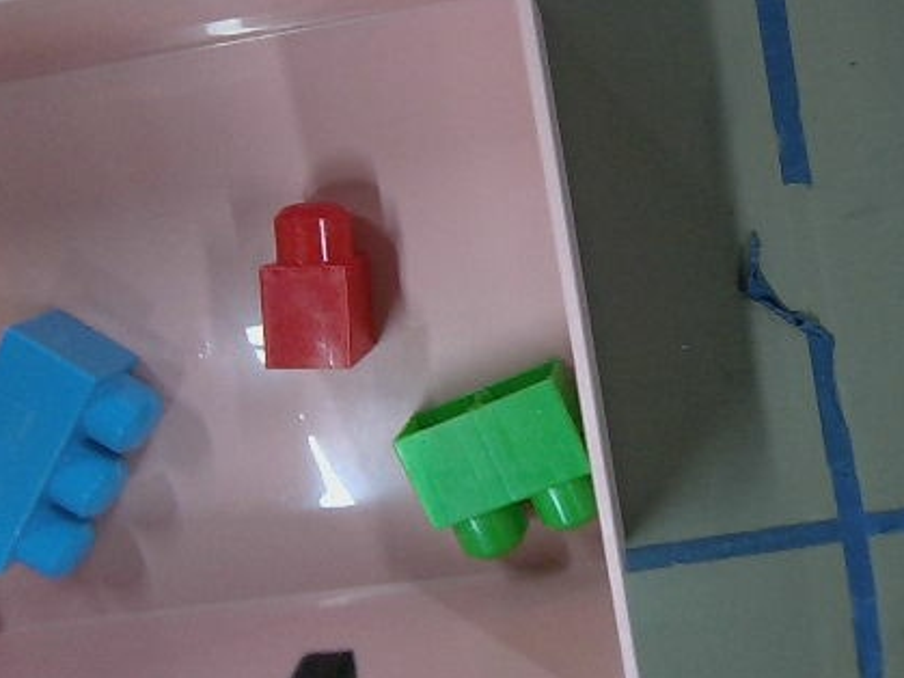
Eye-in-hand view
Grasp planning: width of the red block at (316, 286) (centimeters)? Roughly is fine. About 4 cm across.
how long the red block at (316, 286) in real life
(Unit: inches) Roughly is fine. 2 in, roughly.
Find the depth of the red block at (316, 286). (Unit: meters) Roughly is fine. Approximately 0.35 m.
